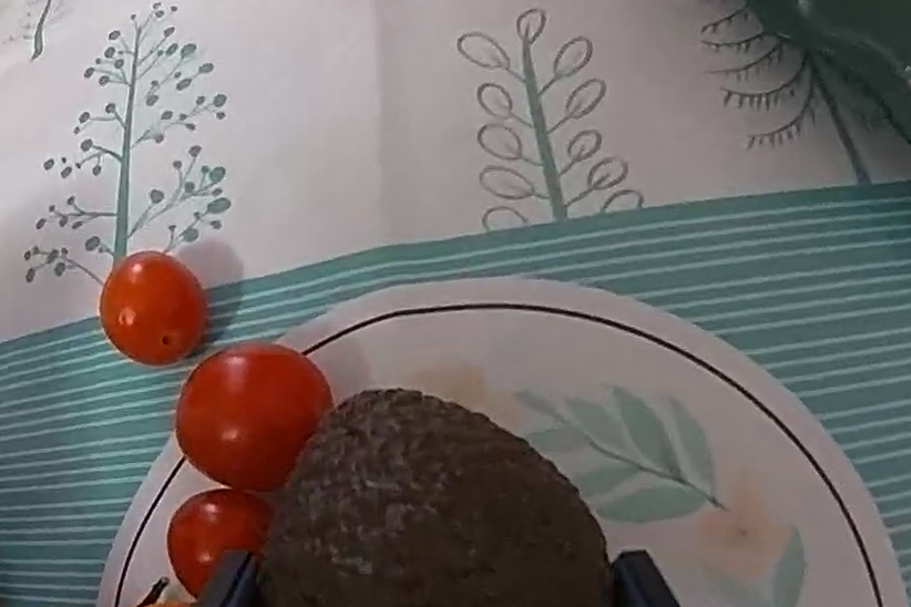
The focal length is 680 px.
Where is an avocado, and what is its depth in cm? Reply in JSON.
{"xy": [436, 580], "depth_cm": 9.1}
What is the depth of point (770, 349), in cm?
13.8
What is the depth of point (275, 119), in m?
0.184
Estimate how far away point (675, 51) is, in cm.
16.0
